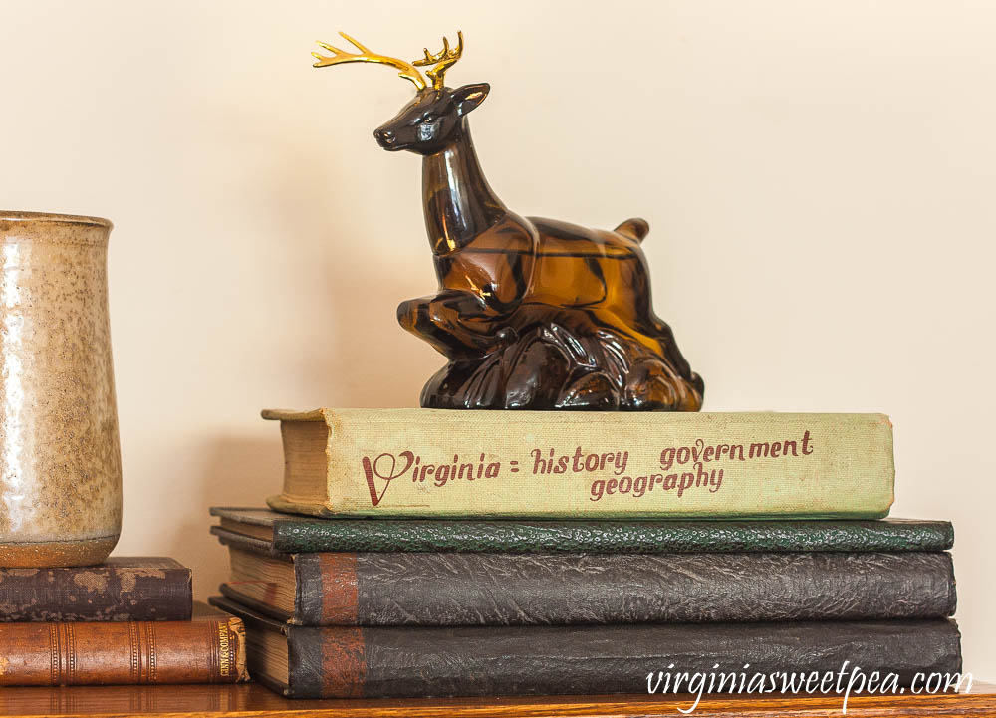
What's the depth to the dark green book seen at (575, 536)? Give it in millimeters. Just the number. 731
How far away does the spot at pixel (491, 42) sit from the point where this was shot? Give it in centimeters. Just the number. 96.2
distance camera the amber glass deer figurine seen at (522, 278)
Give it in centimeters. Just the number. 79.9
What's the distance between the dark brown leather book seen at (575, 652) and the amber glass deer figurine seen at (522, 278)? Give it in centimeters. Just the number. 17.0
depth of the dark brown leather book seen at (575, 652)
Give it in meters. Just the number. 0.721
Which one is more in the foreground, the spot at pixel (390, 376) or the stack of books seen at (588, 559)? stack of books seen at (588, 559)
